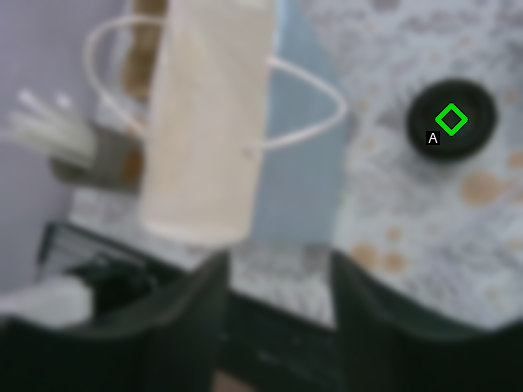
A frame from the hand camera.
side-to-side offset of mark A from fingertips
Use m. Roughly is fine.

Probably 0.18 m to the right.

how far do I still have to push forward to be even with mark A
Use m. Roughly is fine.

Close to 0.23 m.

